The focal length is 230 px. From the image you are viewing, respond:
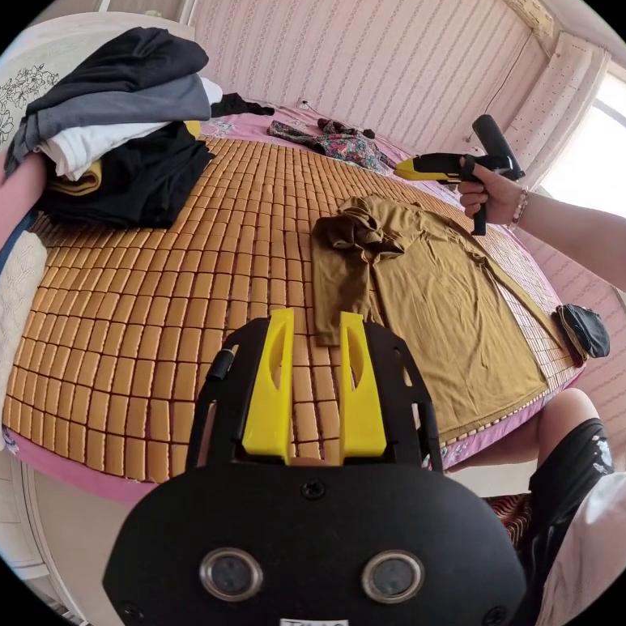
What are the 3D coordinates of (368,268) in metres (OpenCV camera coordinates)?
(0.082, -0.067, 0.331)

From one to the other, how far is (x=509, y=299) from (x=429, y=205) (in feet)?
1.334

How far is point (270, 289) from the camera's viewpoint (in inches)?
10.75

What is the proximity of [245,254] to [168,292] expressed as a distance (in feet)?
0.364

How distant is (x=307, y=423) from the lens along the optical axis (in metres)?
0.199

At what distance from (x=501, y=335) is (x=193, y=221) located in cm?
60.7

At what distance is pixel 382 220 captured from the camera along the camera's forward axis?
0.470m

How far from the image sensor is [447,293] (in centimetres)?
38.1

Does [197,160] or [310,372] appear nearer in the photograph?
[310,372]

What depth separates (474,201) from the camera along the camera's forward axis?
0.844ft

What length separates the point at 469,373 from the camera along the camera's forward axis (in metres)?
0.288

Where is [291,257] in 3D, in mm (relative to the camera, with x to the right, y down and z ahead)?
(-30, -78, 312)

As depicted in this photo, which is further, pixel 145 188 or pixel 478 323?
pixel 478 323

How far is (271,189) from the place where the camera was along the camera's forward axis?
0.409 metres

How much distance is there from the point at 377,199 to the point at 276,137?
43.8cm

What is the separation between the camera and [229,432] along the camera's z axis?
0.209 ft

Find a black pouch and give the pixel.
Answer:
[586, 328]

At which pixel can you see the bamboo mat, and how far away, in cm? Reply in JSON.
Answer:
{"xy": [173, 294], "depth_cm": 23.2}

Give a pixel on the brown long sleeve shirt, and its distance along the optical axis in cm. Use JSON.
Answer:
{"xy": [449, 310], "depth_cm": 35.5}
